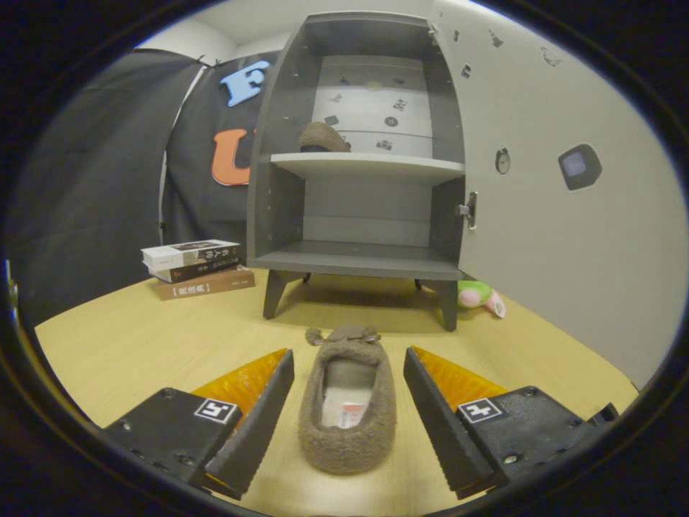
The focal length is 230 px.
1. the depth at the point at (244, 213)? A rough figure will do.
79 cm.
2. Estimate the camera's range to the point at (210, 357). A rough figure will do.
Close to 28 cm.
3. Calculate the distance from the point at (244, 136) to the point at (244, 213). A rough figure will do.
About 37 cm, straight-line.
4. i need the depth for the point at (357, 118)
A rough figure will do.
Roughly 56 cm.
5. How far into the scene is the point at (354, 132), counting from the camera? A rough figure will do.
Somewhere near 56 cm.
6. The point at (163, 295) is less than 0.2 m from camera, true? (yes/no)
No.
